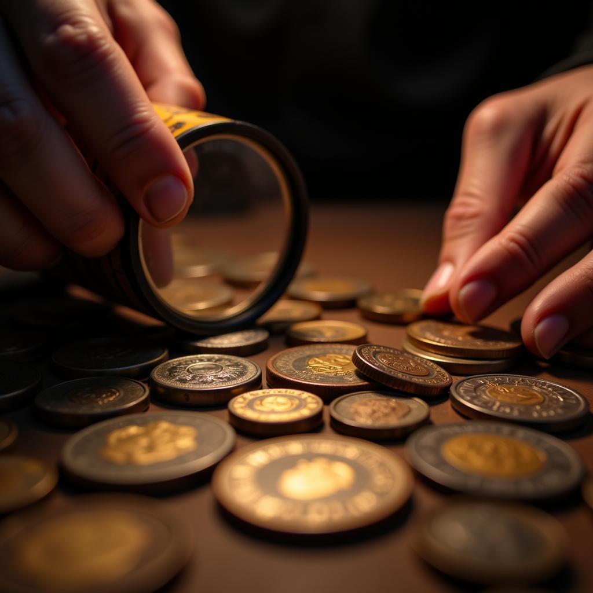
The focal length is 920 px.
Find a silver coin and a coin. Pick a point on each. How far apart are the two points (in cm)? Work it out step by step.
Silver coin: at (495, 460), depth: about 14.3 cm
Coin: at (312, 484), depth: about 13.8 cm
Gap across the image: about 2.9 cm
Depth gap = 14.3 - 13.8 = 0.5 cm
Straight-line distance = sqrt(gap across the image^2 + depth gap^2) = sqrt(2.9^2 + 0.5^2) = 2.9 cm
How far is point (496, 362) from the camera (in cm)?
19.4
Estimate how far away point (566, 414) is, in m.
0.16
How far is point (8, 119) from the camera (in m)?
0.17
